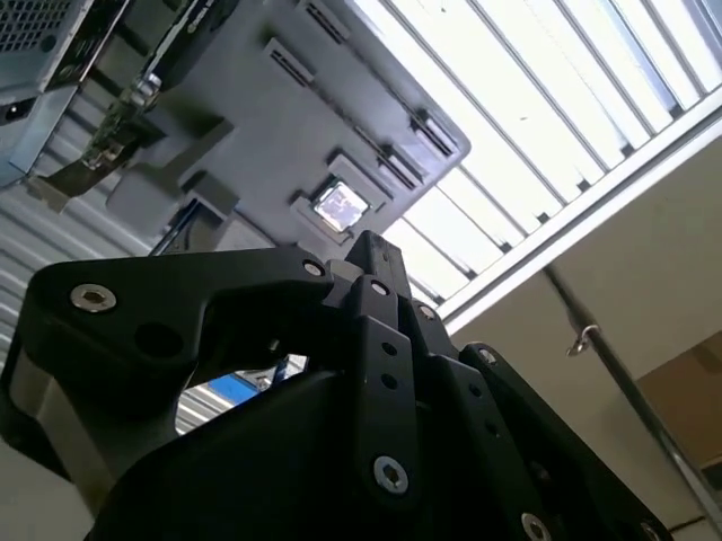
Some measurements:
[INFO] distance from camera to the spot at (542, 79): 322 millimetres
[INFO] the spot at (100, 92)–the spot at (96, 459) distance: 349 millimetres
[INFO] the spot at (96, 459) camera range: 62 millimetres
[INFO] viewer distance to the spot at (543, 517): 66 millimetres
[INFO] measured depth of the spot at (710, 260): 1267 millimetres
